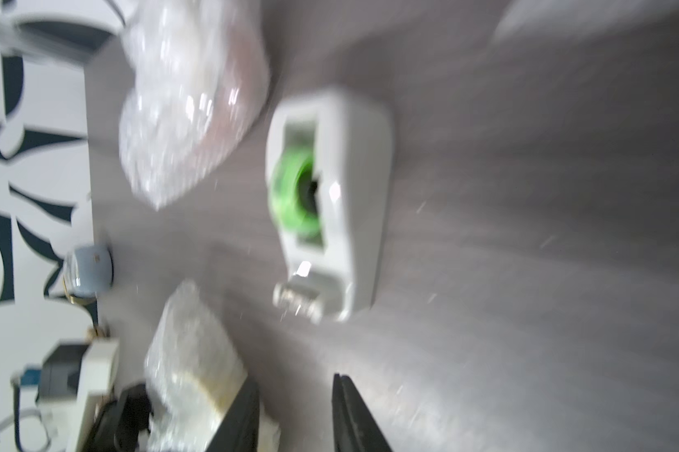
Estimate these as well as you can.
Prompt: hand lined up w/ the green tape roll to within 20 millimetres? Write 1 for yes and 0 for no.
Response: 0

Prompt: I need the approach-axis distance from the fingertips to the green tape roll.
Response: 69 millimetres

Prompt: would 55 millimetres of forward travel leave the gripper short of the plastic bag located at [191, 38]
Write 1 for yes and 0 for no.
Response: 1

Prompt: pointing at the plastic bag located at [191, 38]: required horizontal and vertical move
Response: Left: 70 millimetres, up: 110 millimetres

